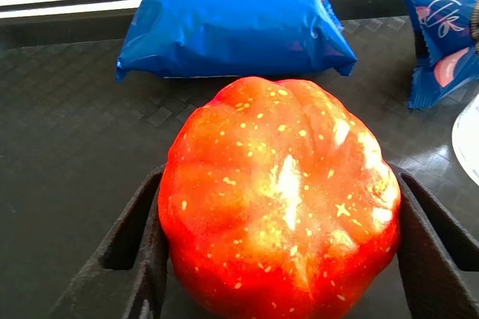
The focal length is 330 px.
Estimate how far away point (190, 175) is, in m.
0.08
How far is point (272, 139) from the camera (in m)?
0.08
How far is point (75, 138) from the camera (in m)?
0.17
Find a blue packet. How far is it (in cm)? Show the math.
Pixel: (205, 38)
Opposite edges: (125, 40), (343, 35)
Size in pixels = √((343 - 125)² + (40 - 35)²) = 218 px
Actual size ≈ 10.5 cm
Distance from the camera = focal length × actual size / size in pixels = 330 × 10.5 / 218 = 15.9 cm
